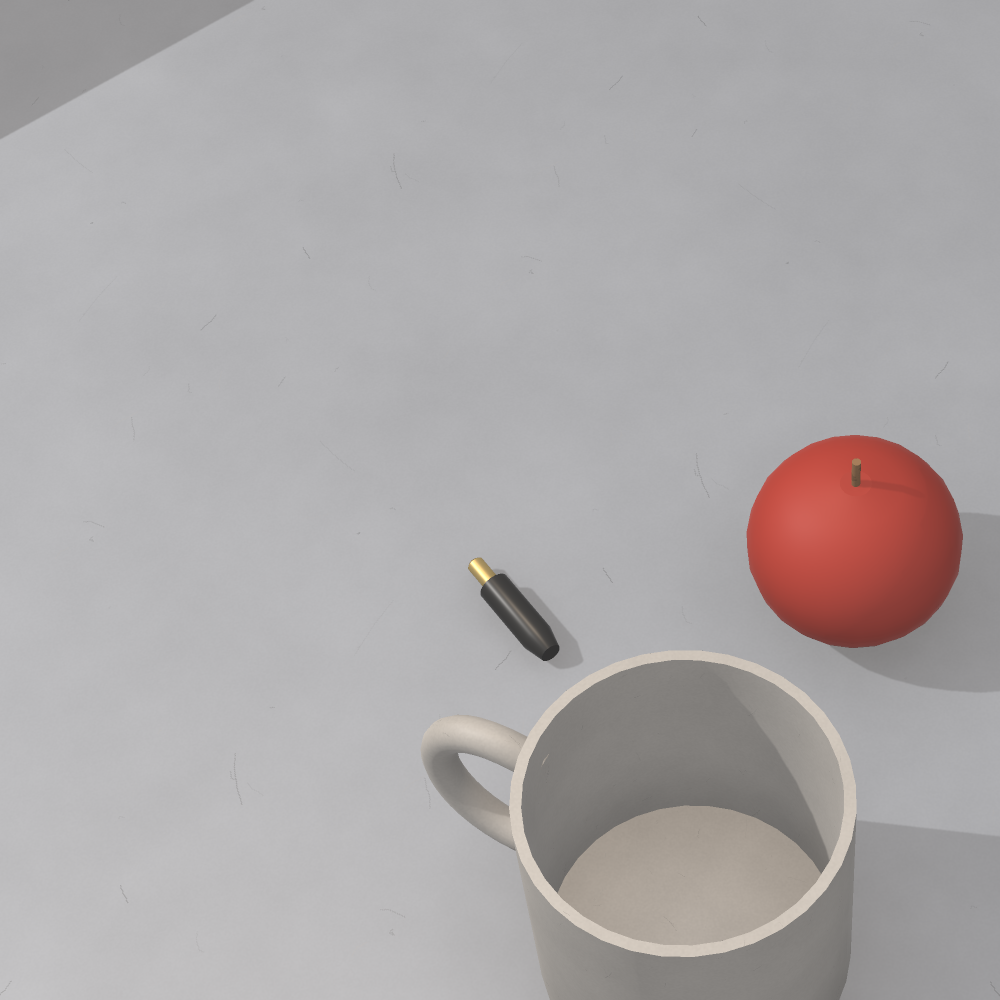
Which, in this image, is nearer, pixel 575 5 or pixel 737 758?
pixel 737 758

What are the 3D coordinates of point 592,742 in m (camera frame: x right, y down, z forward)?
(0.025, 0.064, 0.622)

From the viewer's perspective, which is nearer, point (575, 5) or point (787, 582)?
point (787, 582)

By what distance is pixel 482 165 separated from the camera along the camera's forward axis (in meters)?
0.827

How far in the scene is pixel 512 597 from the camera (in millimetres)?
707

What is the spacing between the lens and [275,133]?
2.781 feet

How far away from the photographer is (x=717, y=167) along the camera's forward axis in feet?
2.675

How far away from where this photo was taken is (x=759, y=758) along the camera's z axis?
2.076ft

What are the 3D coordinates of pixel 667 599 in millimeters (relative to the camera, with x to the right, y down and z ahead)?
(51, 30, 713)

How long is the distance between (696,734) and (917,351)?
18.7 cm

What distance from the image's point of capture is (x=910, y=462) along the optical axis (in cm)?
66.9

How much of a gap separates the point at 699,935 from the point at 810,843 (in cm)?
4.0

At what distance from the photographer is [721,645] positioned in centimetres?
70.1

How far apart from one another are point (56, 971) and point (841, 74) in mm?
415

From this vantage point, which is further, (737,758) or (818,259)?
(818,259)

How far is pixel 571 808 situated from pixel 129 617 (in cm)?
17.0

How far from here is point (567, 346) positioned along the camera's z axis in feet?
2.543

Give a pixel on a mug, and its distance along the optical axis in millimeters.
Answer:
(672, 831), 662 millimeters
